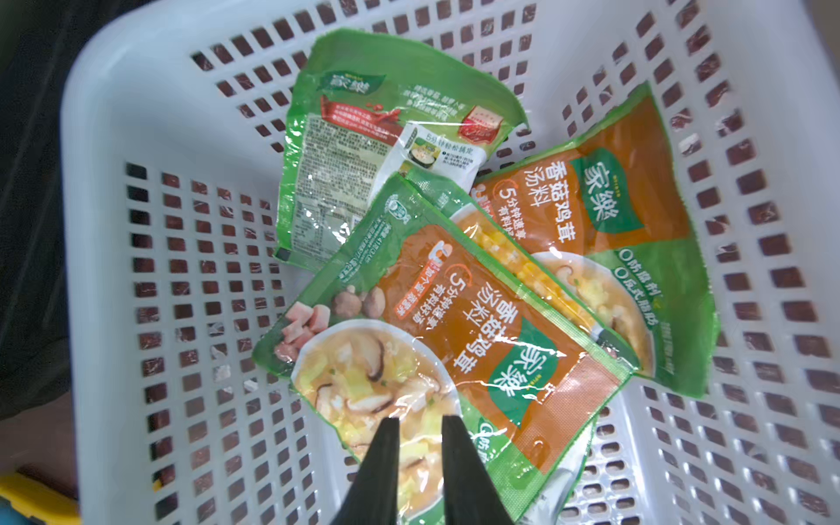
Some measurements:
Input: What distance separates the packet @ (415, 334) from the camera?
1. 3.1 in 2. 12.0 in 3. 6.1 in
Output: 3
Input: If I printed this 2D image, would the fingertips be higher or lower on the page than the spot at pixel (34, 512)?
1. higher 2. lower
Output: 1
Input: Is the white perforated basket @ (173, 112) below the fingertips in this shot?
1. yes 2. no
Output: 2
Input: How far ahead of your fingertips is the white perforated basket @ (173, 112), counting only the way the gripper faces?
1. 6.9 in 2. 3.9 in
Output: 2
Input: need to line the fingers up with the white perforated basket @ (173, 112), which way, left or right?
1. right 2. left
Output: 2
